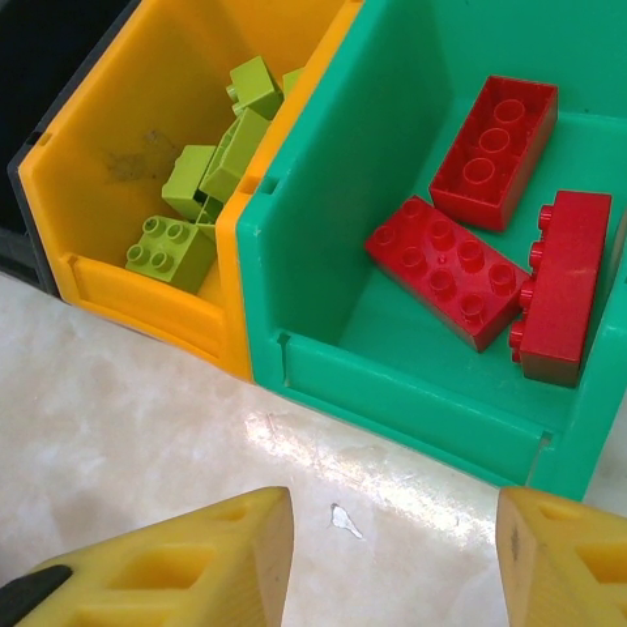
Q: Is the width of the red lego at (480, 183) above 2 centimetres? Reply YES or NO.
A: YES
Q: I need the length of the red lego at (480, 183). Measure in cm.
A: 7 centimetres
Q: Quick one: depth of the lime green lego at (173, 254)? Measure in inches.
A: 10 inches
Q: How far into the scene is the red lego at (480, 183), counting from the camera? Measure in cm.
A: 21 centimetres
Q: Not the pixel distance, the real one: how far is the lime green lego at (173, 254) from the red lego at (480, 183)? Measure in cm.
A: 15 centimetres
